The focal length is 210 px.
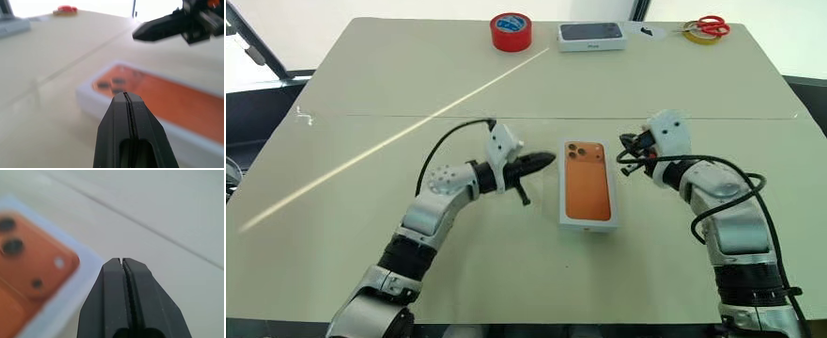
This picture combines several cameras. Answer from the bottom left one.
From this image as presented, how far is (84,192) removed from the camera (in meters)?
0.258

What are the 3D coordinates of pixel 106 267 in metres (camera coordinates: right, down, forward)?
(-0.002, 0.005, 0.081)

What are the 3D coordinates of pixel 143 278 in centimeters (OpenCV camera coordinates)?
(1.1, 0.9, 7.5)

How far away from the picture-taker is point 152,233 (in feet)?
0.781

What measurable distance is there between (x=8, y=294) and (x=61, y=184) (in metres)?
0.168

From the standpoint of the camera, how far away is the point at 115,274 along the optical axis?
0.251 feet

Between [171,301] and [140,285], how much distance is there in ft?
0.037

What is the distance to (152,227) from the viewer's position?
0.244 metres

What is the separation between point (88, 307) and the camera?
0.217ft

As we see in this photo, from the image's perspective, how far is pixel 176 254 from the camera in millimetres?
226

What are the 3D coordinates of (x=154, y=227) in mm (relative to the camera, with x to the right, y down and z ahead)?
(50, -31, 245)

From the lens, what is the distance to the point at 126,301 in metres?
0.072

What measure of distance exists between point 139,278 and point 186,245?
0.594ft

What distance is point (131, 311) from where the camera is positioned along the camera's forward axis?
0.069 meters

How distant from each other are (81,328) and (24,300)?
0.292ft

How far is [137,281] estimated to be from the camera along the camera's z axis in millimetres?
73

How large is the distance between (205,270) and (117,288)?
179 mm
